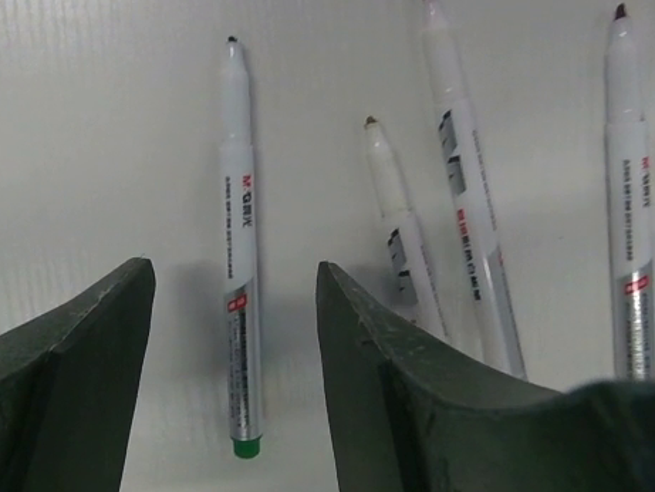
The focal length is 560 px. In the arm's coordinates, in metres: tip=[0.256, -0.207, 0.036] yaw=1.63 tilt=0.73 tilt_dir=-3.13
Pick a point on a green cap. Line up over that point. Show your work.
Green cap: at (246, 450)
Spot straight below the gripper: (258, 258)
Error right in the image: about -0.004 m
Error up in the image: about -0.063 m
Image right, in the arm's axes = (cos(yaw), sin(yaw)) = (cos(1.63), sin(1.63)) = (-0.059, 0.998)
Image up, in the arm's axes = (-sin(yaw), cos(yaw)) = (-0.998, -0.059)
Move = error right * image right + error up * image up = -0.004 * (-0.059, 0.998) + (-0.063) * (-0.998, -0.059) = (0.063, 0.000) m
Target = tip + move = (0.256, -0.207) + (0.063, 0.000) = (0.319, -0.207) m
Length of the move = sqrt(0.063^2 + 0.000^2) = 0.063 m
Lined up before moving (within 0.02 m)? 0.063 >= 0.02, so no
